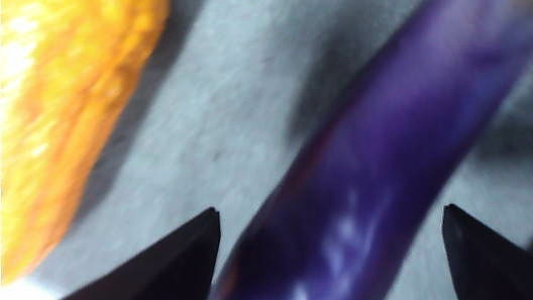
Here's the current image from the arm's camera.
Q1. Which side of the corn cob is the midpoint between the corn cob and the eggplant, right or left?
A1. right

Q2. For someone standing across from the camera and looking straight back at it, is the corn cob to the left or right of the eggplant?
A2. right

